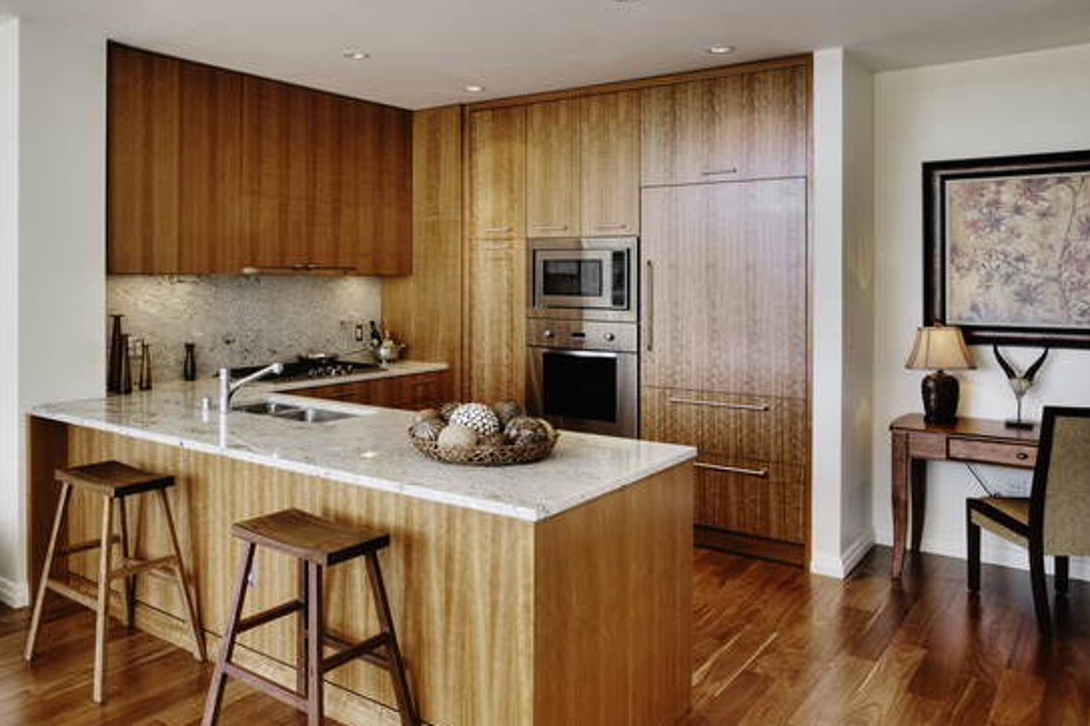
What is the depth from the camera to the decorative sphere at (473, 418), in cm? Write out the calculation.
Opposite edges: (451, 411), (499, 431)
Real size across the line of sight ≈ 15.2 cm
Size in the image = √((499 - 451)² + (431 - 411)²) = 52 px
Focal length ≈ 890 px
Depth = focal length · real size / size in the image = 890 · 15.2 / 52 = 260.2 cm
